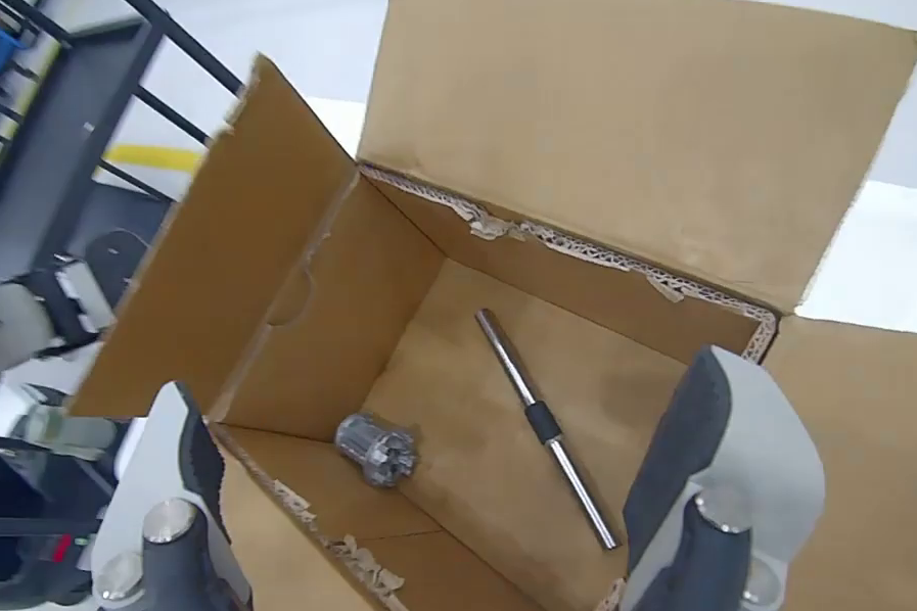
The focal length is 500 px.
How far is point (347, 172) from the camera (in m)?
0.381
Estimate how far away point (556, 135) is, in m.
0.288
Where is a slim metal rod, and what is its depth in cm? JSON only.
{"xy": [544, 427], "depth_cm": 39.1}
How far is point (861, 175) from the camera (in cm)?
20.4
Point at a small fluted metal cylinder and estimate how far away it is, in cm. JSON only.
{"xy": [377, 457], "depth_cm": 40.0}
